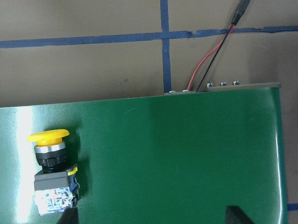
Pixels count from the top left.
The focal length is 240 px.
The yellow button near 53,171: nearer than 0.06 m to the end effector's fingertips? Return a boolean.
False
